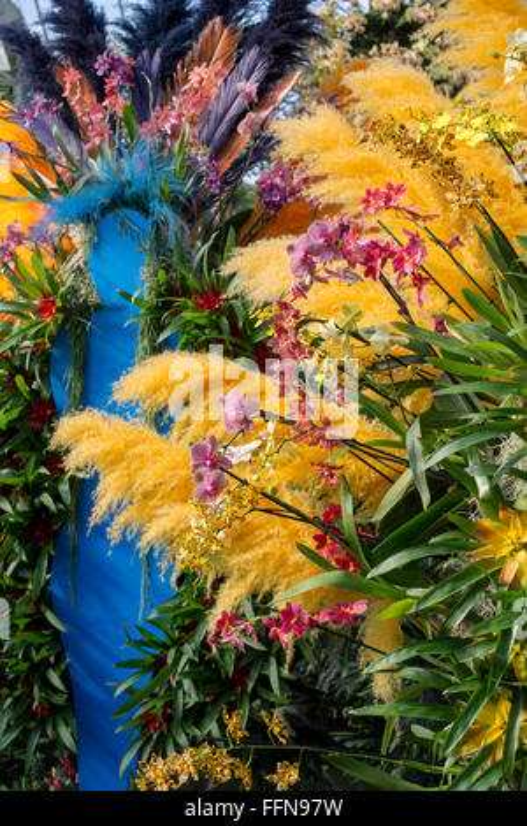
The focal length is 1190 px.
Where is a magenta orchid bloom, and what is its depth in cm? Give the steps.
Position in the image: (208, 470)
Opposite edges: (208, 438), (208, 503)
Apparent span = 503 - 438 = 65 px
Real span ≈ 10.8 cm
Depth = focal length * real span / apparent span = 1190 * 10.8 / 65 = 197.7 cm
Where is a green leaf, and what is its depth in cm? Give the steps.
Position in the image: (341, 584)
Opposite edges: (278, 596), (401, 593)
Apparent span = sqrt((401 - 278)^2 + (596 - 593)^2) = 123 px
Real span ≈ 19.2 cm
Depth = focal length * real span / apparent span = 1190 * 19.2 / 123 = 185.8 cm
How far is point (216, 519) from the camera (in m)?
1.96
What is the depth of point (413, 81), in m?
2.24
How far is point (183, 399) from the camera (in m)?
2.18
